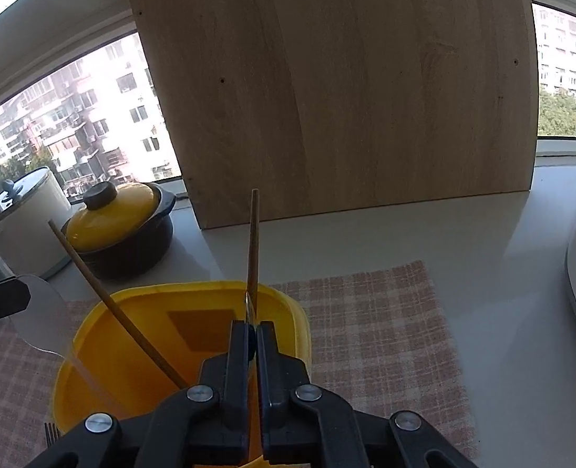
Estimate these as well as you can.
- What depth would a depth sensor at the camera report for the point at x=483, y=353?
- about 25.9 centimetres
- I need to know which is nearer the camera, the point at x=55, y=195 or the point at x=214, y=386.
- the point at x=214, y=386
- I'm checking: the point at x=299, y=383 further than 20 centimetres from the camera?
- no
